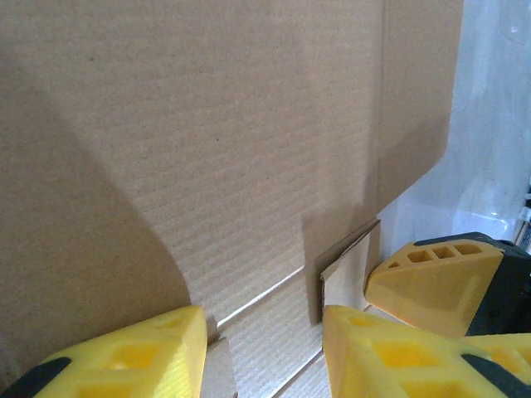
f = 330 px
Where does the cardboard at (197, 148) sit, left or right, with respect to the gripper?
Left
